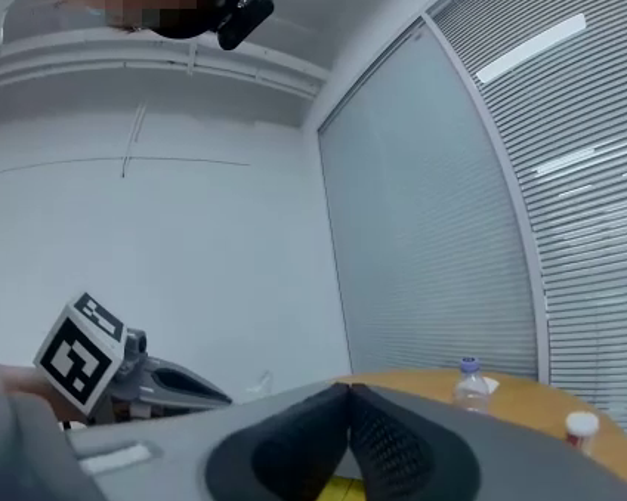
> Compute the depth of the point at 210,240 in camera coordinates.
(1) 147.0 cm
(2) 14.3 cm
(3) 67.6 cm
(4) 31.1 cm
1
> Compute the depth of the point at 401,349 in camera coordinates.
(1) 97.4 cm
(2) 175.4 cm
1
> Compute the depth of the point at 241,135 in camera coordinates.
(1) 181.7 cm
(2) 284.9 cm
1
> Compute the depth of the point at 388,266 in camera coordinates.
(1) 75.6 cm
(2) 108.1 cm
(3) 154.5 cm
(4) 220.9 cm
2
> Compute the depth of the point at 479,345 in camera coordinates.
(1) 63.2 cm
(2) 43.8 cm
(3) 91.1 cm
1
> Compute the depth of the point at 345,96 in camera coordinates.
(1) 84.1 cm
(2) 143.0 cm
2
